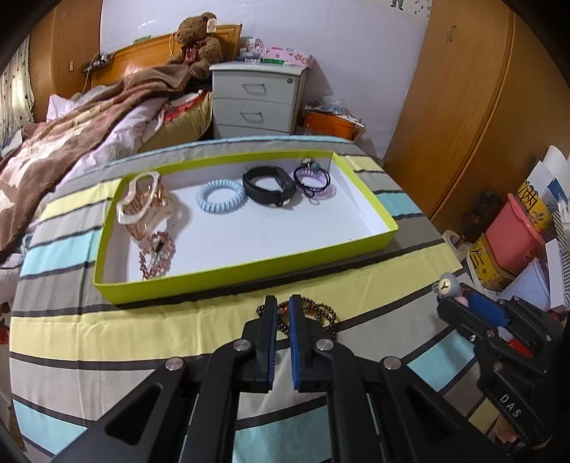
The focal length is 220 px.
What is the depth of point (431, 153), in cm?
68.6
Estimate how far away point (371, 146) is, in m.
1.29
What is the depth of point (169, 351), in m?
0.13
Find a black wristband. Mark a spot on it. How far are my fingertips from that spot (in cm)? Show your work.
Where the fingertips would meet: pixel (281, 302), depth ≈ 13.1 cm
Black wristband: pixel (260, 195), depth ≈ 22.7 cm
Forward = object depth − fingertip depth = 22.7 − 13.1 = 9.6 cm
Right of the fingertips ≈ -2.3 cm
Down from the fingertips ≈ -8.7 cm
Straight-line distance = √(forward² + right² + down²) = √(9.6² + (-2.3)² + (-8.7)²) = 13.2 cm
